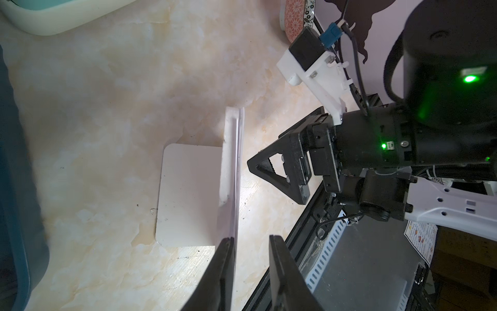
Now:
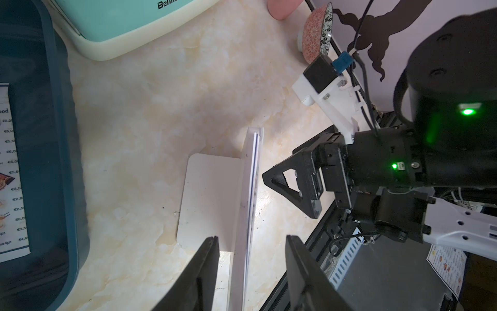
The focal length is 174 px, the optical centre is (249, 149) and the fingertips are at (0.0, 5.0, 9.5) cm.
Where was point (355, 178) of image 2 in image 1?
[343, 161]
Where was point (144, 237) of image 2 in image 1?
[117, 239]
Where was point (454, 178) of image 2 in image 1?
[442, 156]
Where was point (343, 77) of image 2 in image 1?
[331, 52]
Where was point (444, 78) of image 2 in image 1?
[446, 41]
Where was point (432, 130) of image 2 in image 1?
[426, 104]
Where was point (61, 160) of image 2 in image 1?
out of view
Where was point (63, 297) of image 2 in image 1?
out of view
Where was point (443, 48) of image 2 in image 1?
[444, 8]
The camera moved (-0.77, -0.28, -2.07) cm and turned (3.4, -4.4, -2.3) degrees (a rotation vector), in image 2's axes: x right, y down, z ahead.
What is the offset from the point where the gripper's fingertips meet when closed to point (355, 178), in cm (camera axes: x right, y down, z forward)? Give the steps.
Same point in image 1: (343, 161)
Lens distortion: small
With the camera's turn undone = (343, 161) rotated by (-3.4, 4.4, 2.3) degrees = (361, 176)
Shift in x = 361 - 355 = 6 px, too small to triangulate
Depth ≈ 18.6 cm
Right of the camera = (x - centre x) · depth / focal length = (355 - 249) · 18.6 / 174 = 11.3 cm
Down from the camera = (y - centre y) · depth / focal length = (178 - 149) · 18.6 / 174 = 3.1 cm
From the fingertips = (right, down, depth) - fingertips = (11.3, 3.1, 18.6) - (0.0, 5.0, 9.5) = (11.3, -1.9, 9.1) cm
Would the fingertips close on that exact spot? no
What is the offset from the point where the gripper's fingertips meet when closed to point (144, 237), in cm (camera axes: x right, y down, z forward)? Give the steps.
Same point in image 1: (117, 239)
Lens distortion: small
With the camera's turn undone = (117, 239) rotated by (-3.4, 4.4, 2.3) degrees = (130, 242)
Shift in x = 130 - 144 = -14 px
Pixels from centre = 130 - 249 = -119 px
Depth = (focal length · move right - pixels from centre · move ahead) / shift = (174 · (-0.77) - (-119) · (-2.07)) / (-14) = (-133.98 - 246.33) / (-14) = -380.31 / (-14) = 27.2 cm
Right of the camera ≈ -16.6 cm
Down from the camera ≈ 12.8 cm
From the fingertips = (right, down, depth) - fingertips = (-16.6, 12.8, 27.2) - (0.0, 5.0, 9.5) = (-16.6, 7.8, 17.7) cm
Would the fingertips close on that exact spot? no
